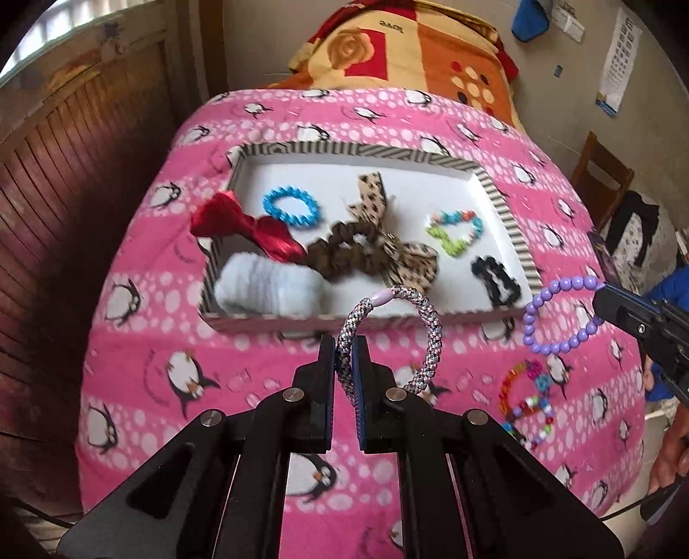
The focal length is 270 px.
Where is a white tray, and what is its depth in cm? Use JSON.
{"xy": [422, 183], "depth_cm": 32.9}
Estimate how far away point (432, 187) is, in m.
0.329
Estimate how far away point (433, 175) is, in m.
0.342
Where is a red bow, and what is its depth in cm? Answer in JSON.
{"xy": [221, 216], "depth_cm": 20.7}
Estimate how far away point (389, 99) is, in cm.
39.7
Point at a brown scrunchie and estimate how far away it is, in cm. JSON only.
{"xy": [331, 257], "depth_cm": 23.8}
